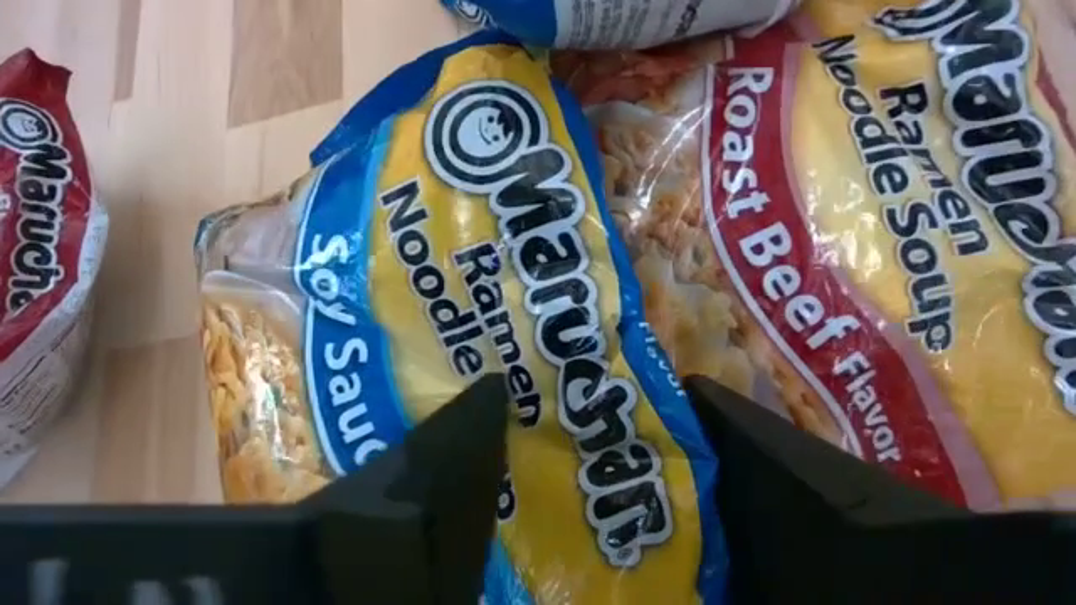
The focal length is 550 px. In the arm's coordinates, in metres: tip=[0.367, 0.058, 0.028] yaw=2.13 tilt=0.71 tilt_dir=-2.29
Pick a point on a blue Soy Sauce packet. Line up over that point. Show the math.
Blue Soy Sauce packet: at (505, 286)
Spot straight below the gripper: (598, 398)
Gap right in the image ≈ -0.012 m
Gap up in the image ≈ 0.016 m
Image right, in the arm's axes = (cos(yaw), sin(yaw)) = (cos(2.13), sin(2.13)) = (-0.531, 0.848)
Image up, in the arm's axes = (-sin(yaw), cos(yaw)) = (-0.848, -0.531)
Move = gap right * image right + gap up * image up = -0.012 * (-0.531, 0.848) + 0.016 * (-0.848, -0.531) = (-0.007, -0.019) m
Goal = tip + move = (0.367, 0.058) + (-0.007, -0.019) = (0.360, 0.039) m
Distance to move = sqrt((-0.007)^2 + (-0.019)^2) = 0.02025 m
Lined up to begin with (within 0.02 m)? 0.02025 >= 0.02, so no
